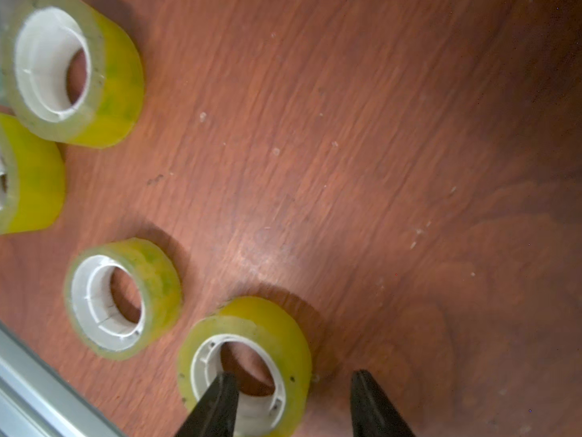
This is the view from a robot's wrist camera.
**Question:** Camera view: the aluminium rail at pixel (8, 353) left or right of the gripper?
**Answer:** Left

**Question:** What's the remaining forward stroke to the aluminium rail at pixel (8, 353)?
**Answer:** Roughly 3.8 centimetres

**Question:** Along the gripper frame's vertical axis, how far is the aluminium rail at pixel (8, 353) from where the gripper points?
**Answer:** Down: 2.8 centimetres

